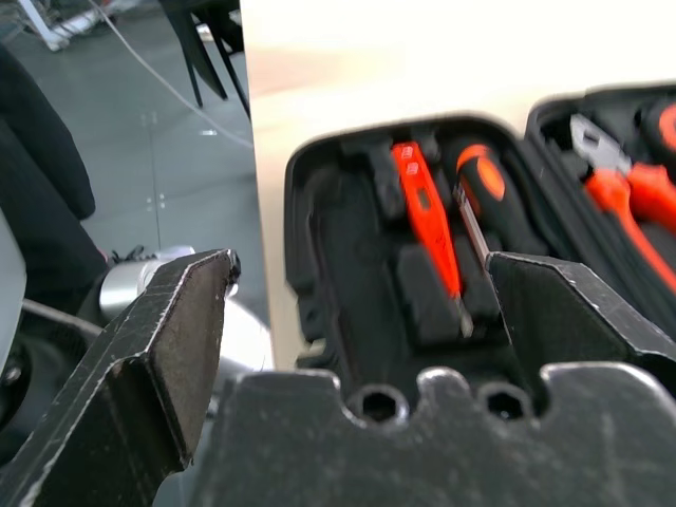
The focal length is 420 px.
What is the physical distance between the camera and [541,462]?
41mm

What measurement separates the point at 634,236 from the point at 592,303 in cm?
17.3

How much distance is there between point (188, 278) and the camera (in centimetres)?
7.5

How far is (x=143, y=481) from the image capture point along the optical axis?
0.198 ft

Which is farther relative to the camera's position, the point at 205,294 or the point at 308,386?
the point at 205,294

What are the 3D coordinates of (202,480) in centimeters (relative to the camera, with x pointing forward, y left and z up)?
(4.1, 1.3, -2.3)

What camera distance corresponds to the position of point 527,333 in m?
0.086

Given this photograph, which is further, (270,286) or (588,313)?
(270,286)

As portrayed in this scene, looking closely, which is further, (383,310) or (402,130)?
(402,130)

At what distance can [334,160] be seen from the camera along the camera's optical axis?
263 mm

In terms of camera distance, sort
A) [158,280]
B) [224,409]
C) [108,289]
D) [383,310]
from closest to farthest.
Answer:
[224,409], [158,280], [383,310], [108,289]

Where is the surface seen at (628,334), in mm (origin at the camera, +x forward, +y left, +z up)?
(60, -42, -12)

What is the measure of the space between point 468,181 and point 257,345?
31.5 cm

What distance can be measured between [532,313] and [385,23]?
382 millimetres

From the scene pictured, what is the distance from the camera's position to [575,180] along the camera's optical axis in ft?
0.737

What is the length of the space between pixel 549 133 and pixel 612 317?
0.233 metres

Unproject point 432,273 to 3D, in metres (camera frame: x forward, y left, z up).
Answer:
(0.204, -0.047, -0.012)

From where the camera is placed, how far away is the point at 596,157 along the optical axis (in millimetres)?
237

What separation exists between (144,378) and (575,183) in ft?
0.760

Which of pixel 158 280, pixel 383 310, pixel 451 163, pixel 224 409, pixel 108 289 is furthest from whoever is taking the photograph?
pixel 108 289

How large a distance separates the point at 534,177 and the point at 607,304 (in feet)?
0.600

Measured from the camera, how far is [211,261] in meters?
0.089

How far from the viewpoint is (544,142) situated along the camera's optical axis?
0.243 m
